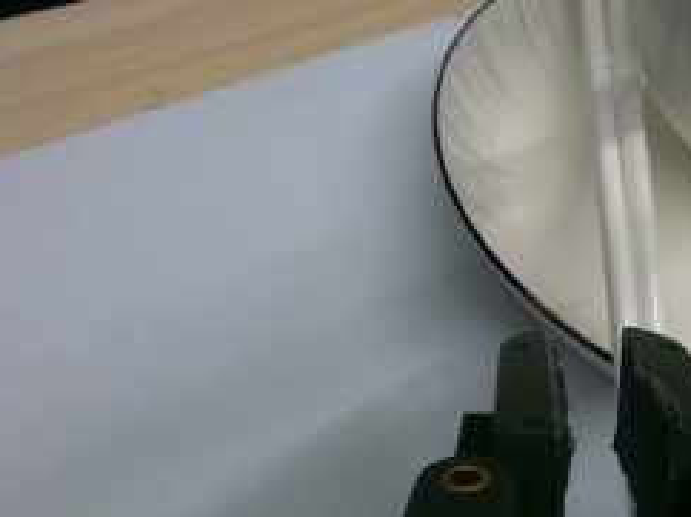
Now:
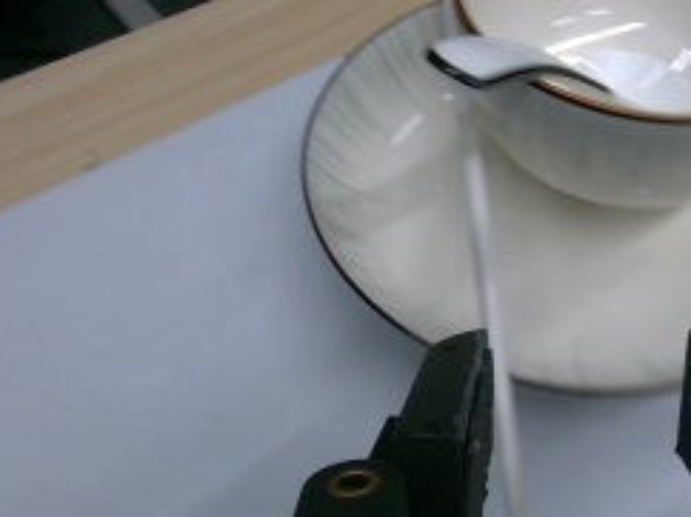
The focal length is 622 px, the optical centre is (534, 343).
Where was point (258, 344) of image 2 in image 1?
[350, 331]
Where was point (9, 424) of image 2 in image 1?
[34, 400]
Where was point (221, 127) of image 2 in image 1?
[314, 76]
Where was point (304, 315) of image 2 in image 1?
[406, 302]
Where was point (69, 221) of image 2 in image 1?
[129, 162]
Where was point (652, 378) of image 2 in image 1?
out of view
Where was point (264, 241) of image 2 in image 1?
[360, 209]
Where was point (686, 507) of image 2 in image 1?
out of view
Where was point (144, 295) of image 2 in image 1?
[213, 258]
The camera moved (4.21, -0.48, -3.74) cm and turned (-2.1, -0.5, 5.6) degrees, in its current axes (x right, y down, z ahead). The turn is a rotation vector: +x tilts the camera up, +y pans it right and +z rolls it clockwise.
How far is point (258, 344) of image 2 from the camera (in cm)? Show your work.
Same point in image 1: (350, 331)
Lens distortion: small
Corrected for the turn = (350, 331) rotated by (2.1, 0.5, -5.6) degrees = (354, 326)
Disparity in x = 354 - 258 = 96 px
Pixels from centre = 354 - 534 = -180 px
Depth = (focal length × move right - pixels from centre × move ahead) / disparity = (622 × 4.21 - (-180) × (-3.74)) / 96 = (2618.62 - 673.2) / 96 = 1945.42 / 96 = 20.3 cm
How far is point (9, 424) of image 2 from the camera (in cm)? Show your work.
Same point in image 1: (34, 400)
Lens distortion: small
Corrected for the turn = (34, 400) rotated by (2.1, 0.5, -5.6) degrees = (52, 424)
Disparity in x = 52 - 9 = 43 px
Pixels from centre = 52 - 534 = -482 px
Depth = (focal length × move right - pixels from centre × move ahead) / disparity = (622 × 4.21 - (-482) × (-3.74)) / 43 = (2618.62 - 1802.68) / 43 = 815.94 / 43 = 19.0 cm
